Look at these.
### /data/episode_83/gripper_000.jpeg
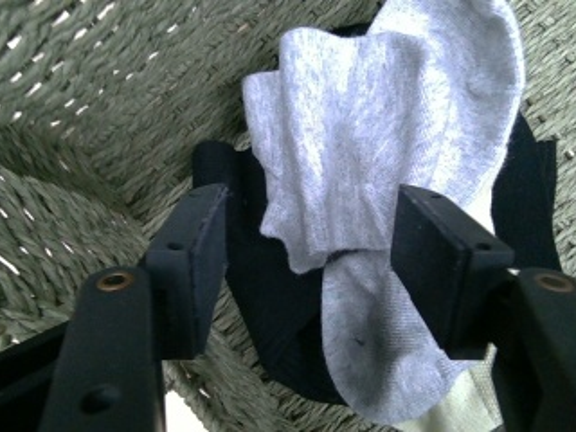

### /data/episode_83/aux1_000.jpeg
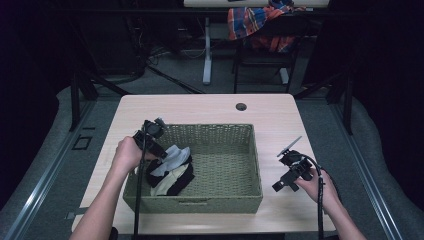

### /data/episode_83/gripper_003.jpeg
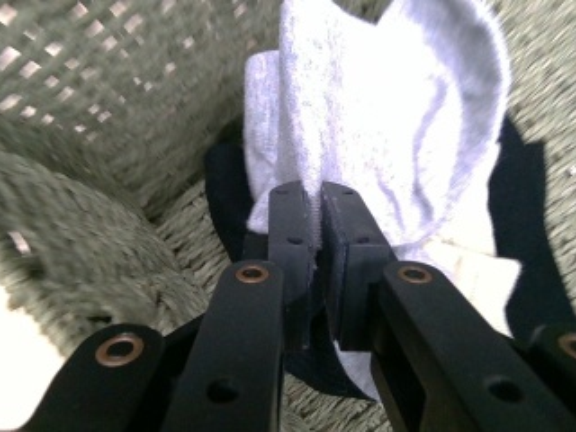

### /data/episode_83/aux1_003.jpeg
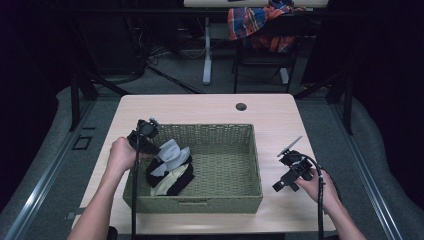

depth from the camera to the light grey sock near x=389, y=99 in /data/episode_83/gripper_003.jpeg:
15.4 cm
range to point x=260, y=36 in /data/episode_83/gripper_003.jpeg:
20.1 cm
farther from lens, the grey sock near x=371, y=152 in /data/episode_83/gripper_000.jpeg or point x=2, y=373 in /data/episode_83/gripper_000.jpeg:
the grey sock near x=371, y=152 in /data/episode_83/gripper_000.jpeg
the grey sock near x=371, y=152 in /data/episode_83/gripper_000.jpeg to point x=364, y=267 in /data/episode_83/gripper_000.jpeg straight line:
4.0 cm
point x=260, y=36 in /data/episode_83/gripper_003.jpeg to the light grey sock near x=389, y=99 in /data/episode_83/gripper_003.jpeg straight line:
8.6 cm
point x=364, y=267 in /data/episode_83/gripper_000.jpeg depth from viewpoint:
13.7 cm
